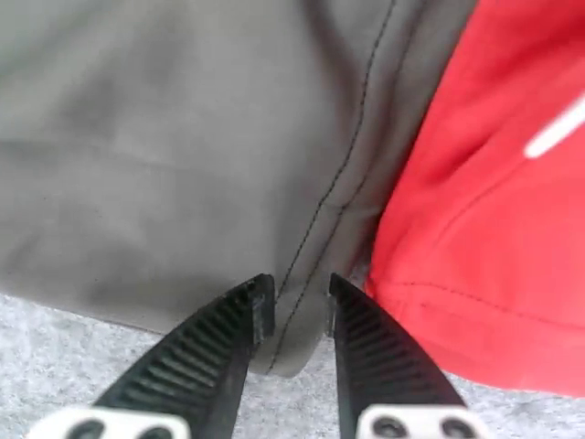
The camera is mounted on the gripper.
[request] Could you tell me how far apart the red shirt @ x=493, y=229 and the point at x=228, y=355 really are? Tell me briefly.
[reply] Taking depth into account, the red shirt @ x=493, y=229 and the point at x=228, y=355 are 2.7 in apart.
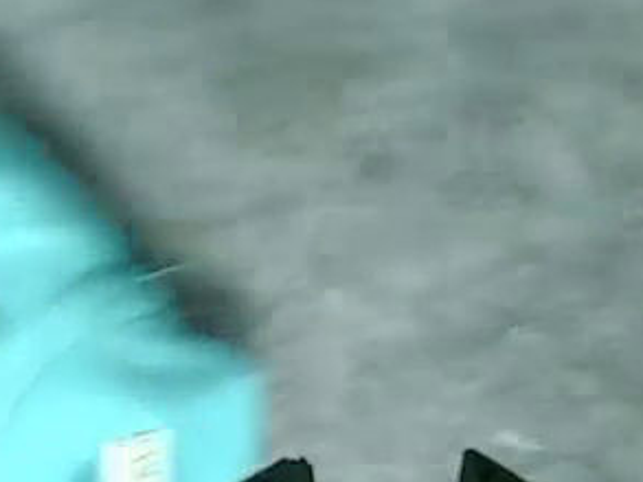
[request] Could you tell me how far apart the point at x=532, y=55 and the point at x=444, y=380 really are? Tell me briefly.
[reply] Taking depth into account, the point at x=532, y=55 and the point at x=444, y=380 are 2.3 in apart.
